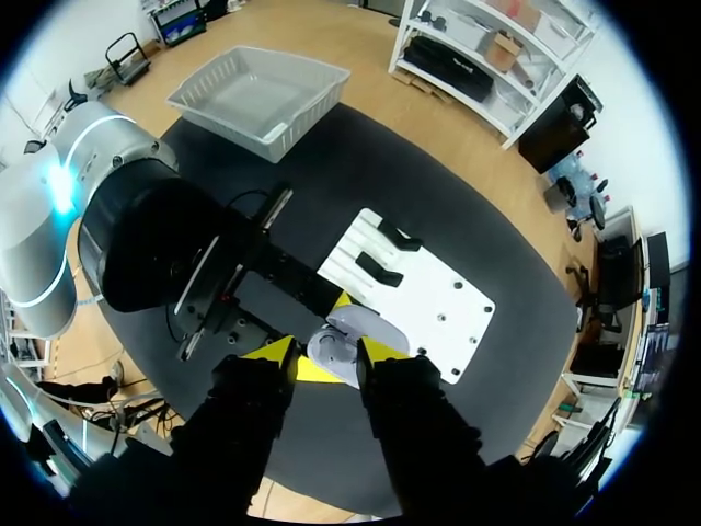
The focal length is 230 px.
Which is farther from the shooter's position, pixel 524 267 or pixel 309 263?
pixel 524 267

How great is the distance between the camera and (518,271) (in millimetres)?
363

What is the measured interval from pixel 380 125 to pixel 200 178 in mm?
365

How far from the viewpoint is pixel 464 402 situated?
0.305 metres

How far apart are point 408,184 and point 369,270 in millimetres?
177

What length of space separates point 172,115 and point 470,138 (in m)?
2.298

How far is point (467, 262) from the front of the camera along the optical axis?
14.11 inches

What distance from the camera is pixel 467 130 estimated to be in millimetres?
1387

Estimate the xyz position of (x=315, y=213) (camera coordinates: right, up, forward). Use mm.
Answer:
(-31, 67, 360)

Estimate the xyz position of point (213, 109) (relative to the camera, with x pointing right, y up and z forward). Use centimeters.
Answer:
(-28.3, 33.9, 40.2)

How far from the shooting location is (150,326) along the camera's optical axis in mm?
297

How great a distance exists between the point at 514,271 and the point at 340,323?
430 millimetres

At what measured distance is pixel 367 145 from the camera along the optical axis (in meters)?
0.396

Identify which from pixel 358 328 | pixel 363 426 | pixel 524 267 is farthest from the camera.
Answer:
pixel 524 267

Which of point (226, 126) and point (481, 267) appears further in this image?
point (481, 267)

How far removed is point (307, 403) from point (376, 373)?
0.286 m

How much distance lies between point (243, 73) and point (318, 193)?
0.432 metres

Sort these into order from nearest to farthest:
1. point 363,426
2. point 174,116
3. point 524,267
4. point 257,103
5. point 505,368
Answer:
point 363,426 < point 505,368 < point 524,267 < point 257,103 < point 174,116

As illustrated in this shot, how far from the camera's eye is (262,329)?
128 millimetres

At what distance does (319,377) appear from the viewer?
0.416 ft

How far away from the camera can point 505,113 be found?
3.775ft

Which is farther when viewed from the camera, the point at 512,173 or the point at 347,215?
the point at 512,173

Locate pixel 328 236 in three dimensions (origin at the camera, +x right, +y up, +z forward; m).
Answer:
(-0.011, 0.030, 0.353)
